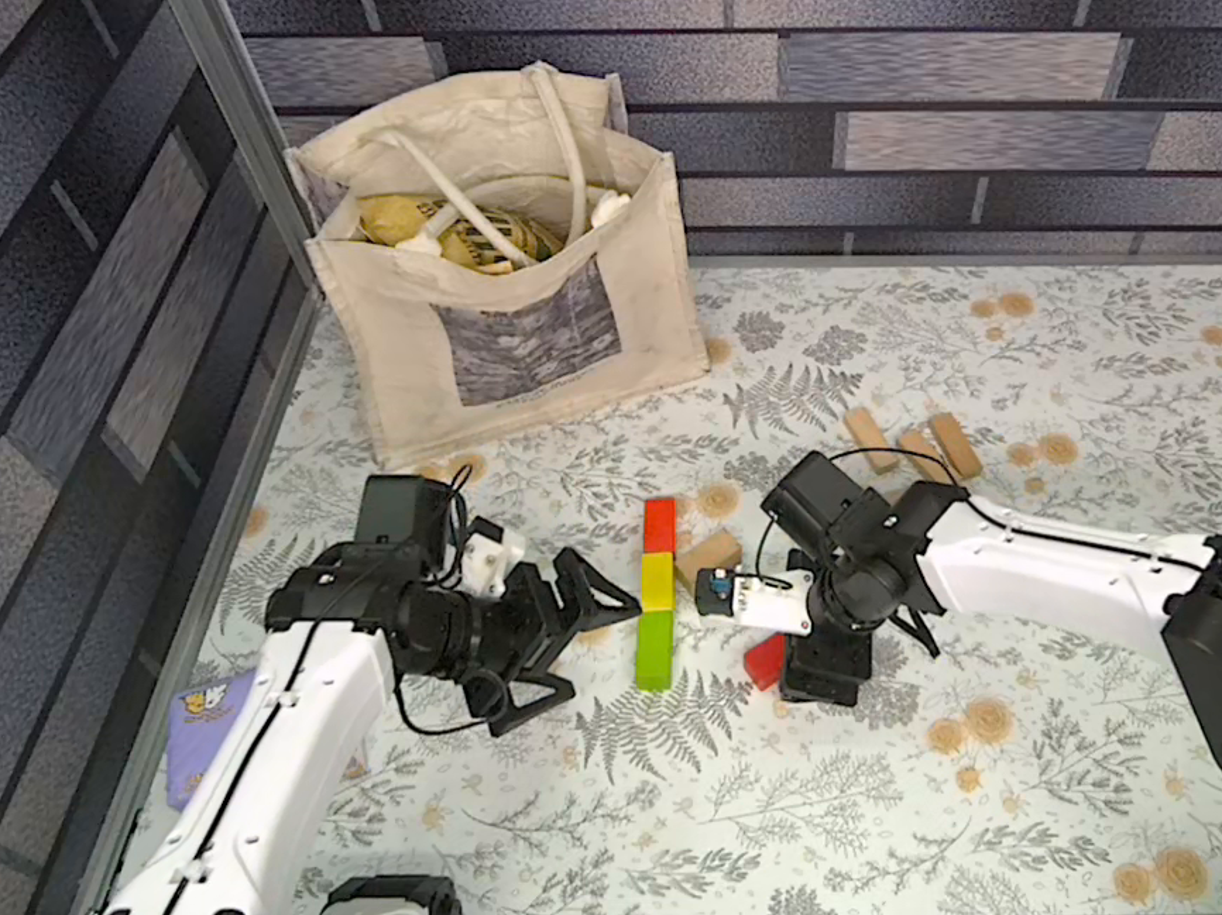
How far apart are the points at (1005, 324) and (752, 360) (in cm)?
29.6
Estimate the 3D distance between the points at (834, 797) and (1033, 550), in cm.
37.0
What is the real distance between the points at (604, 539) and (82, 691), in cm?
44.8
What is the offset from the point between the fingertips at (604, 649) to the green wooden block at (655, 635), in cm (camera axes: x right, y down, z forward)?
2.9, 2.0, 11.4
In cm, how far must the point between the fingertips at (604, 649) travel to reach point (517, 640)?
10.3
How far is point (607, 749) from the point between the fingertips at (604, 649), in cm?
12.3
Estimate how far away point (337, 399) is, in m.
1.105
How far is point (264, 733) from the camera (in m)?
0.502
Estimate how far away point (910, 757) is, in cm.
86.7
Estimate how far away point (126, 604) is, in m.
0.904
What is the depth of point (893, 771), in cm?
86.2
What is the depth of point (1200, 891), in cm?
80.2
